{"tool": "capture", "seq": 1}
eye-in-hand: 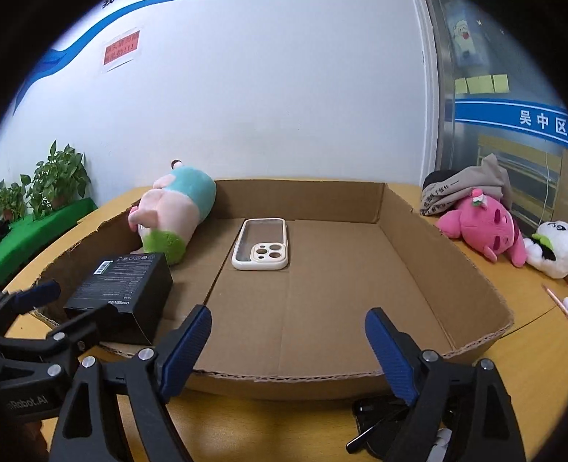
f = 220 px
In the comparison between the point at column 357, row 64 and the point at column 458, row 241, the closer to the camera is the point at column 458, row 241.
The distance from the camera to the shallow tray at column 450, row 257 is 7.2 in.
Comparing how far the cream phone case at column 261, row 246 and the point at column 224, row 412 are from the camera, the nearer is the point at column 224, row 412.
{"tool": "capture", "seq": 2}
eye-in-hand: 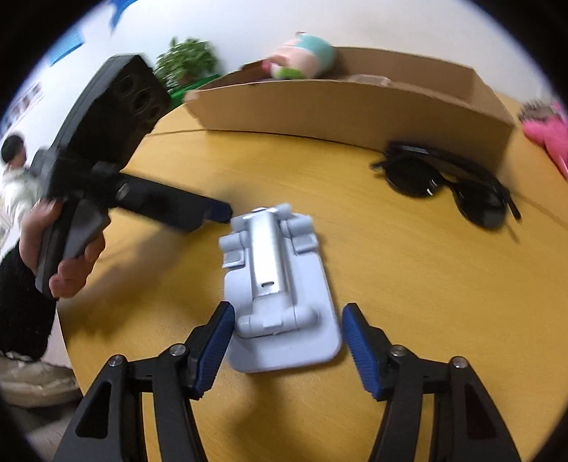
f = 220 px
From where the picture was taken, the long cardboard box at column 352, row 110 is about 7.2 in away.
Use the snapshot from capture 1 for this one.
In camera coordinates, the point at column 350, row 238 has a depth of 14.2 in.
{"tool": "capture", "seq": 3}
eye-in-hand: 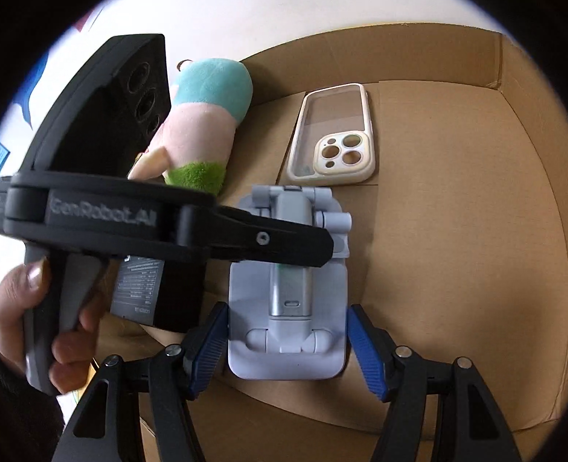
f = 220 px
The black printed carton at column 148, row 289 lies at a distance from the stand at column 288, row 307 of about 4.6 in.
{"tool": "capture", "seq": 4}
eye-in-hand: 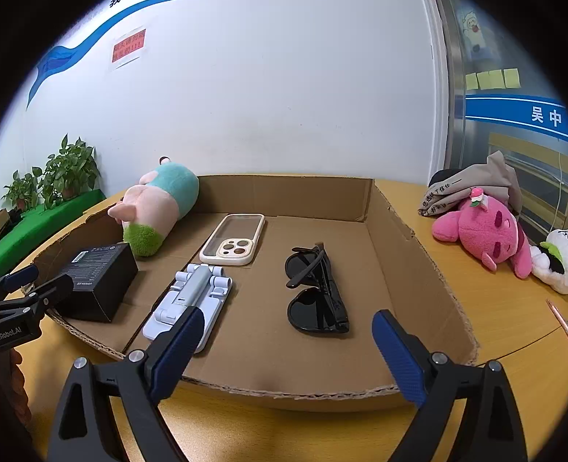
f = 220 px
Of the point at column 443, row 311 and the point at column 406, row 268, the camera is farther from the point at column 406, row 268.
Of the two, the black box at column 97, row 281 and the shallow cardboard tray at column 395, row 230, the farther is the shallow cardboard tray.
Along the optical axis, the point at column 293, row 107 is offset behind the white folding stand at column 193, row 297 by 21.8 in.
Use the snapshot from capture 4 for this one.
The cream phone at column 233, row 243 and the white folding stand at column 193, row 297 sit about 4.8 in from each other.
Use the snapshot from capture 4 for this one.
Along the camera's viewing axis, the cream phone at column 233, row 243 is 12.0 in out.
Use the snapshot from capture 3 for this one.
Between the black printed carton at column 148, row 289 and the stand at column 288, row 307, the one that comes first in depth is the stand.
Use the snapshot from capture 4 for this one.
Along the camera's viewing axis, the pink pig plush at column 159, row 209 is 11.5 in out.
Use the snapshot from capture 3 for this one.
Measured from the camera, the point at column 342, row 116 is 7.6 in away.
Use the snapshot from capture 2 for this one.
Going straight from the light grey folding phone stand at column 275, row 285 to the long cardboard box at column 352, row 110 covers 6.8 in.
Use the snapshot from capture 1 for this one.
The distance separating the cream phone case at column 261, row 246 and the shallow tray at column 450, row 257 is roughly 9.5 in.
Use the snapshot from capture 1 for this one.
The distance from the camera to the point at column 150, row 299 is 7.0 in.
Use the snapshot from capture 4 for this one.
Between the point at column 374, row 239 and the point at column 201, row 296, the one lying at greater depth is the point at column 374, row 239.
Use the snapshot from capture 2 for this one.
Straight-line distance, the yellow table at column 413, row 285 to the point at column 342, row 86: 6.7 in.
